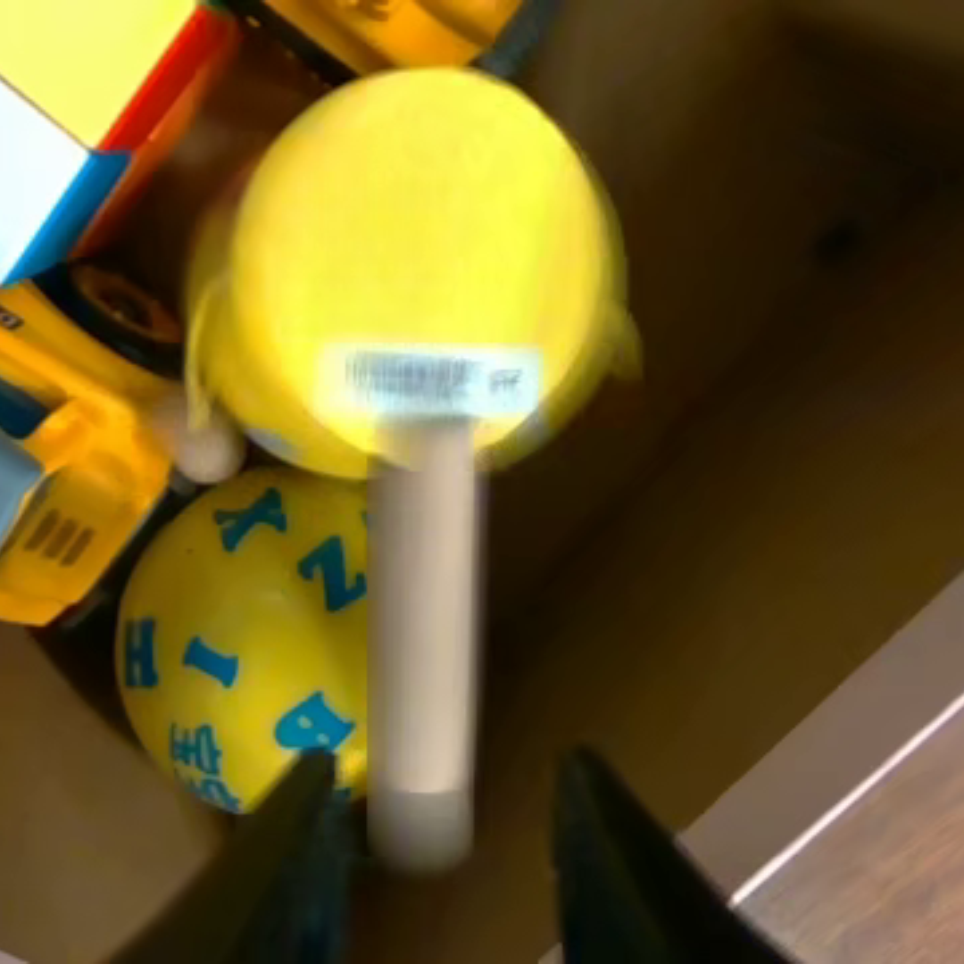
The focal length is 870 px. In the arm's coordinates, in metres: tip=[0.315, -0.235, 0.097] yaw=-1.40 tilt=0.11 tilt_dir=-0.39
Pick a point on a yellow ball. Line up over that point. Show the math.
Yellow ball: at (242, 654)
Spot straight below the gripper: (424, 470)
Offset right in the image ≈ -0.030 m
Offset up in the image ≈ -0.008 m
Image right, in the arm's axes = (cos(yaw), sin(yaw)) = (cos(-1.40), sin(-1.40)) = (0.170, -0.985)
Image up, in the arm's axes = (-sin(yaw), cos(yaw)) = (0.985, 0.170)
Move = offset right × image right + offset up × image up = -0.030 × (0.170, -0.985) + (-0.008) × (0.985, 0.170) = (-0.013, 0.028) m
Goal = tip + move = (0.315, -0.235) + (-0.013, 0.028) = (0.302, -0.207) m
Length of the move = √((-0.013)² + 0.028²) = 0.031 m
Already lined up (within 0.02 m)? 0.031 ≥ 0.02, so no
